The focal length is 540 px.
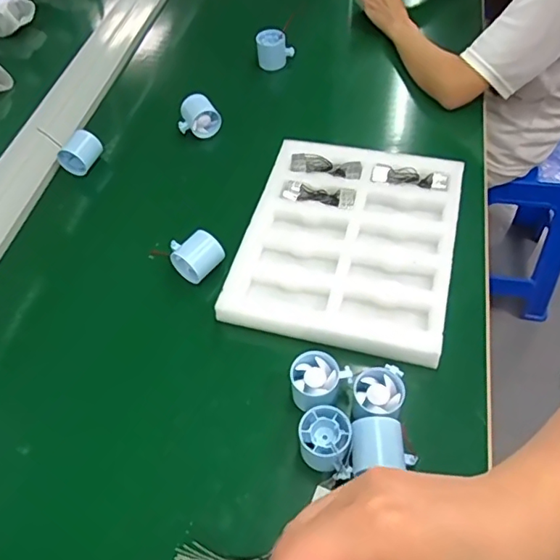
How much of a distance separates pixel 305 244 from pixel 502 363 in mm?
1162

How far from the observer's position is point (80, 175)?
0.920 metres

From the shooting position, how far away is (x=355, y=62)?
1.463 m

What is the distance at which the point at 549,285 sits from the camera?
4.777 feet

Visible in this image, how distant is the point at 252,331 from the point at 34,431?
0.951 feet

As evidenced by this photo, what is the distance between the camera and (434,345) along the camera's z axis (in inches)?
24.80

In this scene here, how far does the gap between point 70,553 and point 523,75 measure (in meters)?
0.995

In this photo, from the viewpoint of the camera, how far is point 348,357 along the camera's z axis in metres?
0.667

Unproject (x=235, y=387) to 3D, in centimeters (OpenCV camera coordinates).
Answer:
(-5.4, 13.0, 65.1)

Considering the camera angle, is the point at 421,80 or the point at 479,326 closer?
the point at 479,326

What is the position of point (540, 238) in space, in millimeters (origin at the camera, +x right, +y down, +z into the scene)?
(839, -134, 1740)

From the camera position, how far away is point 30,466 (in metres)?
0.628

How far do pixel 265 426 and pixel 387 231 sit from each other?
325 mm

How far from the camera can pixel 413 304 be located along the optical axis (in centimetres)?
68.5

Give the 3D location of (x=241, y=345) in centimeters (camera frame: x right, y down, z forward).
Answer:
(-4.9, 8.4, 69.2)

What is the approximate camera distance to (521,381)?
65.63 inches

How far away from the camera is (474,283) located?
27.77 inches

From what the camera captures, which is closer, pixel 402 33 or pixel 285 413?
pixel 285 413

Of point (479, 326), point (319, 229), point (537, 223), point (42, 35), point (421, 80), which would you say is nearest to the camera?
point (479, 326)

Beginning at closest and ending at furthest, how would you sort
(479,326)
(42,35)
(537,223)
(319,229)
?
(479,326), (319,229), (42,35), (537,223)

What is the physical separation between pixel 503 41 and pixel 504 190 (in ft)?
1.373

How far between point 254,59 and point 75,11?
0.703 metres

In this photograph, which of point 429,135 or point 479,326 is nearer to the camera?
point 479,326
